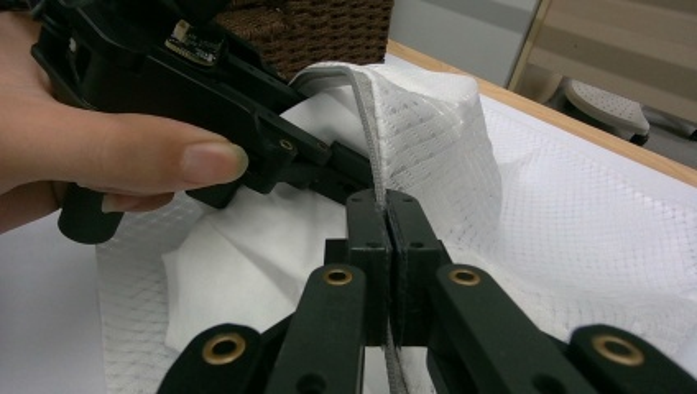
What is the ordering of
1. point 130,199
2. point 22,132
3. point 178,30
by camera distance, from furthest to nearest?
point 130,199 > point 178,30 > point 22,132

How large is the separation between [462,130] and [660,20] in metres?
1.286

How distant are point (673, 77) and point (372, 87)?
137.8 cm

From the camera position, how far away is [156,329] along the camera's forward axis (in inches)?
6.84

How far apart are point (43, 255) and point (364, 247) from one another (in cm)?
21.5

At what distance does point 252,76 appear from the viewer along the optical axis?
15.3 centimetres

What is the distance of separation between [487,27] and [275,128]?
1.439 m

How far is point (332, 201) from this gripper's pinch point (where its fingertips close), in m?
0.064

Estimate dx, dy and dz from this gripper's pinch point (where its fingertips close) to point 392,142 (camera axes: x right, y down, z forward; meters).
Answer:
(0.007, -0.026, 0.014)

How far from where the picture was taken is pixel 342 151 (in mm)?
158

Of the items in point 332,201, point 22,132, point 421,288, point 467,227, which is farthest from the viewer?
point 467,227

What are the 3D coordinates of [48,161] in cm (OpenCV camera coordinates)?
(-8.7, -1.0, 10.3)

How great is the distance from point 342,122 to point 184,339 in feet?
0.416

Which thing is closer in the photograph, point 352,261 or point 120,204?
point 352,261

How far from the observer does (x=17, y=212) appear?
131 millimetres

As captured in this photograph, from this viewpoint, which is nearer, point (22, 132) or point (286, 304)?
point (22, 132)

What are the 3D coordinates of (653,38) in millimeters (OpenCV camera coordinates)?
(904, -468, 1051)

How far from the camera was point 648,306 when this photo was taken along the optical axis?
20.4 centimetres

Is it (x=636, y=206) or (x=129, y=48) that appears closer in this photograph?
(x=129, y=48)

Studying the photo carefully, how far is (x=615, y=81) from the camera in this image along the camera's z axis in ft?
3.828

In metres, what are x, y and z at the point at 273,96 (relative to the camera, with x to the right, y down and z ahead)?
(-0.033, -0.045, 0.160)

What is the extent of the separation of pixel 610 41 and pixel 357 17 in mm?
1164

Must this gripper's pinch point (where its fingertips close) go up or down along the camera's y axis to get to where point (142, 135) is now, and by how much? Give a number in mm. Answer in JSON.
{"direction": "up", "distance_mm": 25}

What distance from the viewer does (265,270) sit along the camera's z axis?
16.7 cm

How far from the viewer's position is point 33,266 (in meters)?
0.195

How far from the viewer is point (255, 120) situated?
0.424 feet

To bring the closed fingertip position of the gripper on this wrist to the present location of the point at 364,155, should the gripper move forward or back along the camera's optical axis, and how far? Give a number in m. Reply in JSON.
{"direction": "forward", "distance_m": 0.051}
